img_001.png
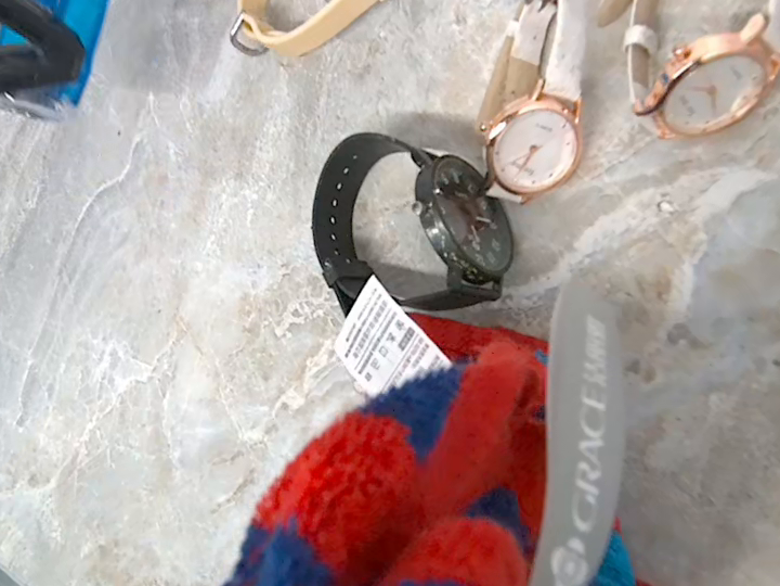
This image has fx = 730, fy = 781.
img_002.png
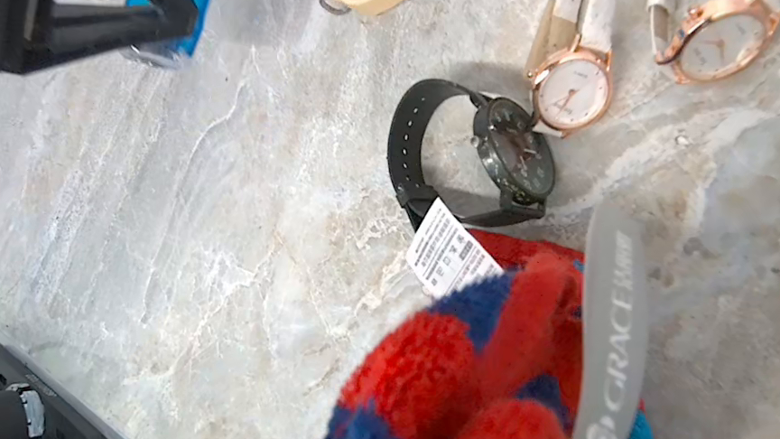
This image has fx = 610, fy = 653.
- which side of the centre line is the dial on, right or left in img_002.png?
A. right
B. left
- A
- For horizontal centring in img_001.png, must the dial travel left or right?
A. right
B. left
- B
